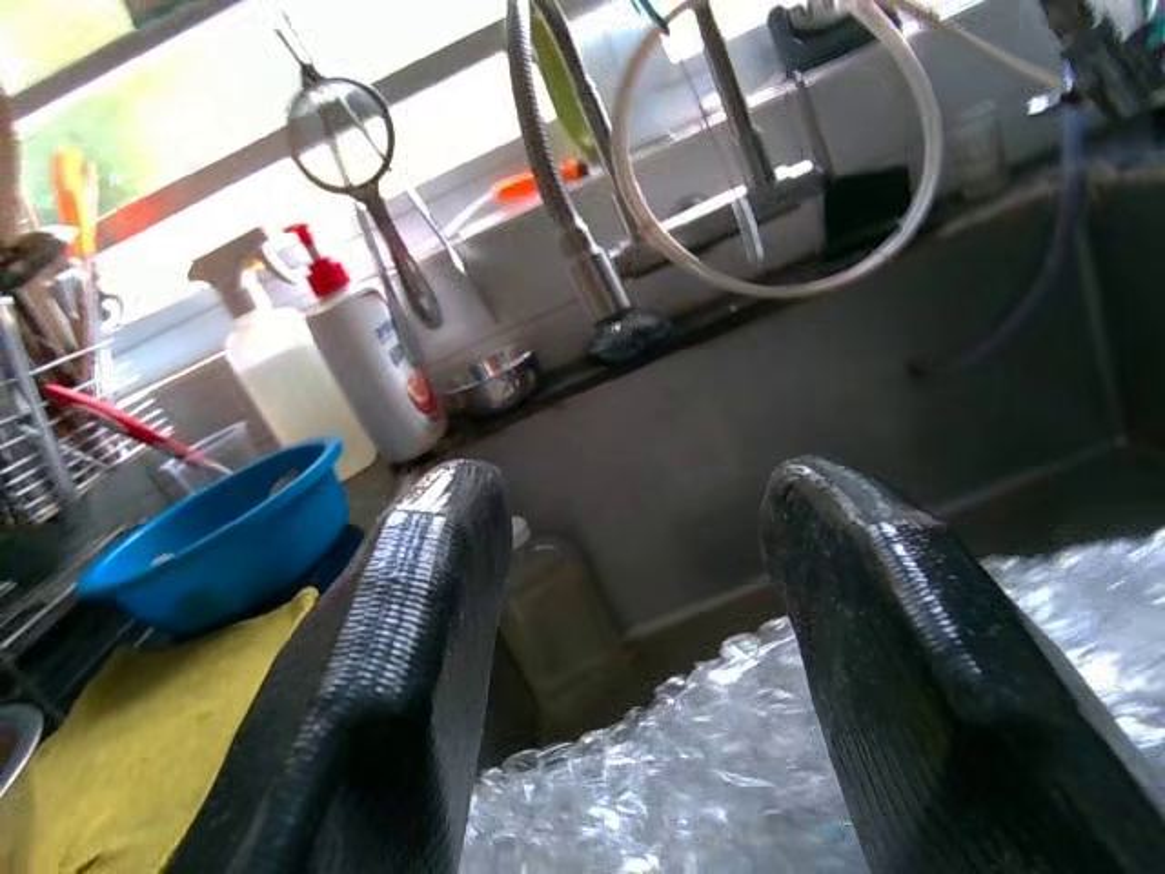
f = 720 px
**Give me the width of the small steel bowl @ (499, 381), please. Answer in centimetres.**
8.2 centimetres.

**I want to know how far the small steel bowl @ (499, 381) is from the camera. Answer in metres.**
0.553 metres.

